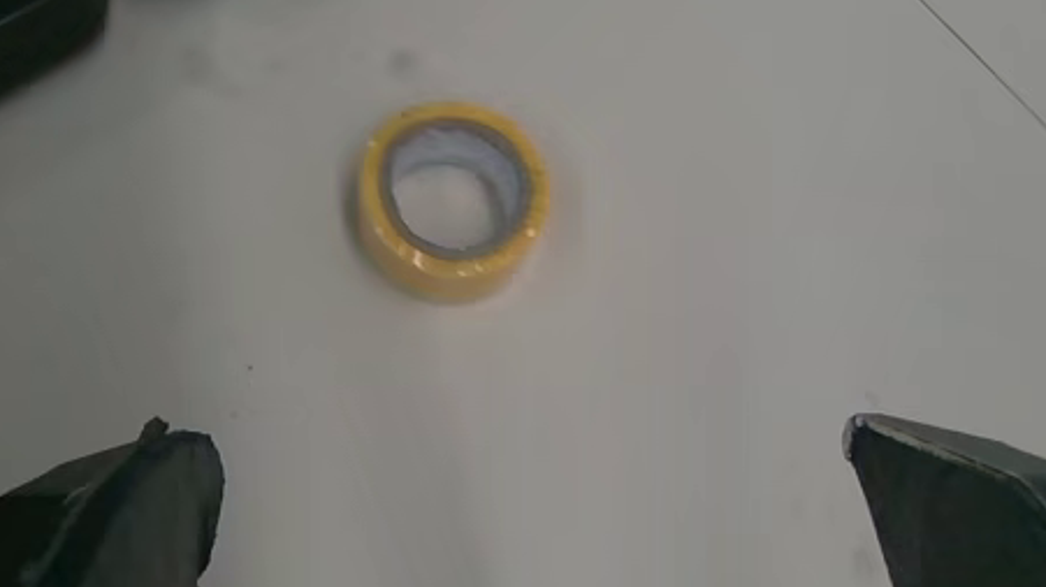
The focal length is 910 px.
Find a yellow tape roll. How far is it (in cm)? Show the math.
Location: (467, 138)
Edge pixels: (453, 103), (453, 300)
Size in pixels = 300 - 103 = 197 px
True size ≈ 4.8 cm
Distance from the camera = focal length × true size / size in pixels = 910 × 4.8 / 197 = 22.2 cm
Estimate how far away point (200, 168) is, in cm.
21.2
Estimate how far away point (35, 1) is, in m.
0.197
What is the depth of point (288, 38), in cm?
22.4
